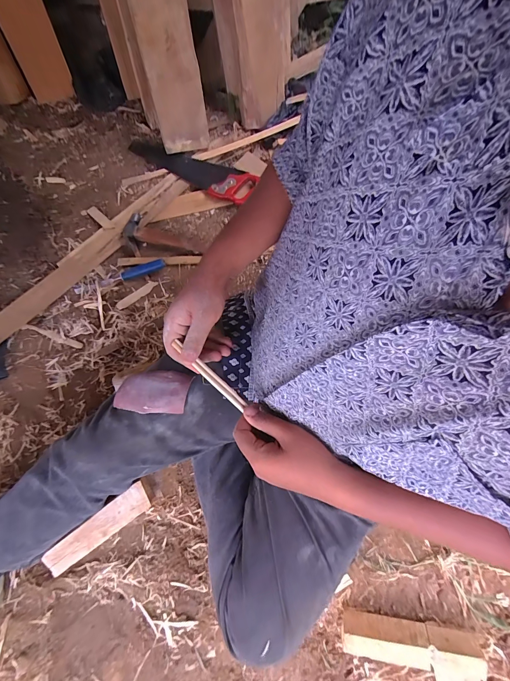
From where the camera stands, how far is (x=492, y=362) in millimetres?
175

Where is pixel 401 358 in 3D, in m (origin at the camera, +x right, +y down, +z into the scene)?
(0.104, 0.013, 0.215)

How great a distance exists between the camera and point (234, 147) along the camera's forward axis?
2.770 ft

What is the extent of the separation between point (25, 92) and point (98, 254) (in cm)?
58.1

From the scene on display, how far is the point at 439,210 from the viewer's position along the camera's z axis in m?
0.17

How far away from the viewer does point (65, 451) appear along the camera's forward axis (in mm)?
437

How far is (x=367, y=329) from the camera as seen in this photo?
22.8cm

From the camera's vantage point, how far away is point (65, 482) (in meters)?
0.45

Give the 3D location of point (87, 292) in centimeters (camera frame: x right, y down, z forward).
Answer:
(-41.3, -11.7, 74.1)

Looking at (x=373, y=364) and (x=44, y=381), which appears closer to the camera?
(x=373, y=364)

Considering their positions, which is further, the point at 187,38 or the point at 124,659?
the point at 187,38

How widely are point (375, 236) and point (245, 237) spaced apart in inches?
8.39

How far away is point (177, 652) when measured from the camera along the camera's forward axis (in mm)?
625

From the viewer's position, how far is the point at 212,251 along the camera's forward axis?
14.79 inches

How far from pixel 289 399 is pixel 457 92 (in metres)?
0.28

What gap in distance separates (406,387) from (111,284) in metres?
0.72

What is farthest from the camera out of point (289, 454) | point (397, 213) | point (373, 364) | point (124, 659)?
point (124, 659)

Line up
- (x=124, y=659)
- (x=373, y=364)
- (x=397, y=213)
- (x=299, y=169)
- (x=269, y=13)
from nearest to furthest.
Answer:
(x=397, y=213), (x=373, y=364), (x=299, y=169), (x=124, y=659), (x=269, y=13)

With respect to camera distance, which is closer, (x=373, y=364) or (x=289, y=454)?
(x=373, y=364)

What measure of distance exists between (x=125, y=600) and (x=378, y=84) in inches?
34.86

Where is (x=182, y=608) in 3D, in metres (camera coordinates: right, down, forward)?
(-0.148, 0.546, 0.614)

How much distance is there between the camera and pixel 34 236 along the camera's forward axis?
2.555ft

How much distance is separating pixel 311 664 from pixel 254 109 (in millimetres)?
1315
